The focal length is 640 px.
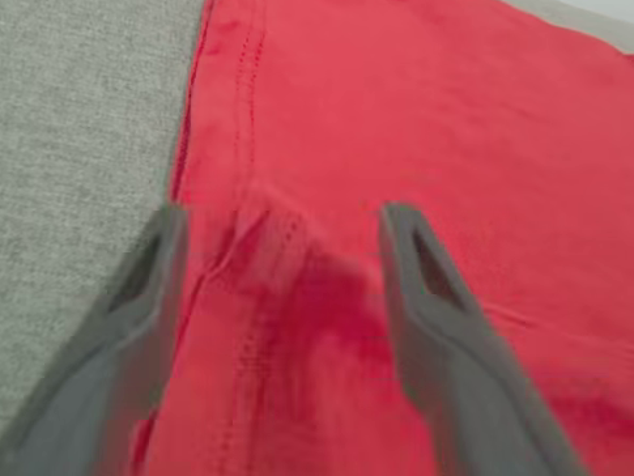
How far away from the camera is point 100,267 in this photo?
5.38 inches

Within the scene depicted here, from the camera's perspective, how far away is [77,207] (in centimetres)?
14.3

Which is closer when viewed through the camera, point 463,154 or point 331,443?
point 331,443

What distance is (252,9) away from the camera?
0.22m

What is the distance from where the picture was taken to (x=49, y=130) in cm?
15.3

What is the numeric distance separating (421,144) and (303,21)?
6.6 cm

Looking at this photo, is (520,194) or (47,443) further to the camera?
(520,194)

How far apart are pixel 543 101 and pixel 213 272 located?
170 millimetres

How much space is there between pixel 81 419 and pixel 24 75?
122mm

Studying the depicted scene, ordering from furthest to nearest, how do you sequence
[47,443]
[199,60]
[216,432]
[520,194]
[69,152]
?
[520,194]
[199,60]
[69,152]
[216,432]
[47,443]

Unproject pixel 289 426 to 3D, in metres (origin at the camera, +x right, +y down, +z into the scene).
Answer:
(-0.006, 0.040, 0.136)

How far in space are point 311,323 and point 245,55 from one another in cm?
9.6

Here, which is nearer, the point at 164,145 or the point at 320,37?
the point at 164,145

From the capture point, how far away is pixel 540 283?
0.19 m

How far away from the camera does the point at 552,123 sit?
0.808ft

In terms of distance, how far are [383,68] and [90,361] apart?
18.1cm

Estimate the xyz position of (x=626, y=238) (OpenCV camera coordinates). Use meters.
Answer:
(0.103, 0.000, 0.215)

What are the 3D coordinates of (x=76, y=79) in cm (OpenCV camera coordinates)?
(-6.5, -4.3, 16.6)

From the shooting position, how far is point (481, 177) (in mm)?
210

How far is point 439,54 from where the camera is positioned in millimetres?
252

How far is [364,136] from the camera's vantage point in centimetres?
20.1

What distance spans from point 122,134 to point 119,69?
26 millimetres

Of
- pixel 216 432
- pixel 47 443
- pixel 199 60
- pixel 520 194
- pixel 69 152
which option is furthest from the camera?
pixel 520 194
